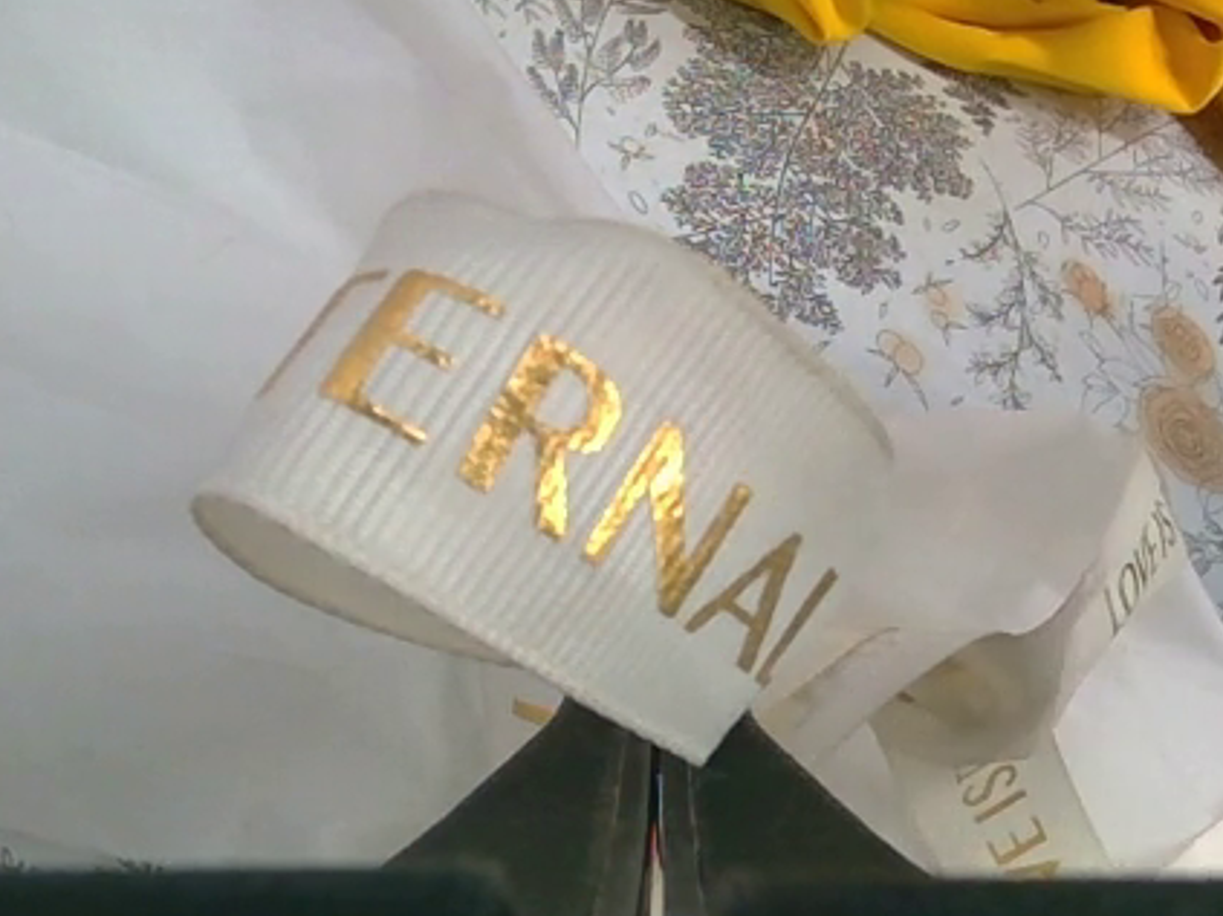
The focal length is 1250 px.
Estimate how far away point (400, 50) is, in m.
0.239
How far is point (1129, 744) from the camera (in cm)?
22.5
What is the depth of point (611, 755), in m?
0.099
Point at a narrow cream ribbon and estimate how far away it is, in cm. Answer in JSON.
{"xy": [565, 475], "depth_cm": 7.6}
